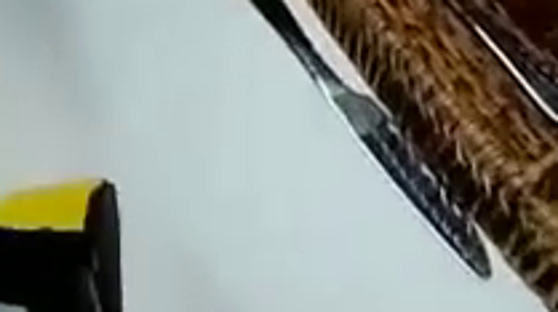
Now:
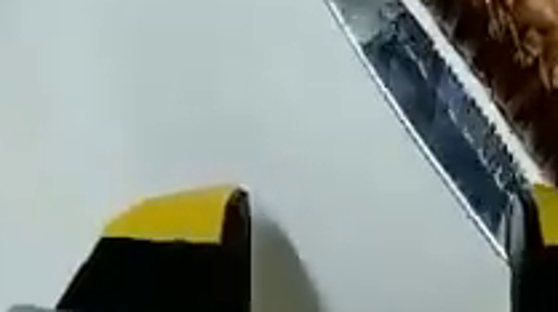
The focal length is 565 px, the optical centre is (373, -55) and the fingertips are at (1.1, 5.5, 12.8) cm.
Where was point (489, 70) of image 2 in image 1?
[421, 140]
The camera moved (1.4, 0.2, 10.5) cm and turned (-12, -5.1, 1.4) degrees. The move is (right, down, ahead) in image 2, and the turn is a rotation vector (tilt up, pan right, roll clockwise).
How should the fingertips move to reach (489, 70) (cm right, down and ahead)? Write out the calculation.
Same point in image 1: (421, 140)
Lens distortion: too large to triangulate
Depth ≈ 13.6 cm
Right of the camera = (x − centre x) × depth / focal length = (489 − 373) × 13.6 / 565 = 2.8 cm
Down from the camera = (y − centre y) × depth / focal length = (70 − (-55)) × 13.6 / 565 = 3.0 cm
From the fingertips = (right, down, depth) − fingertips = (2.8, 3.0, 13.6) − (1.1, 5.5, 12.8) = (1.7, -2.5, 0.8) cm
Between the fingers? no
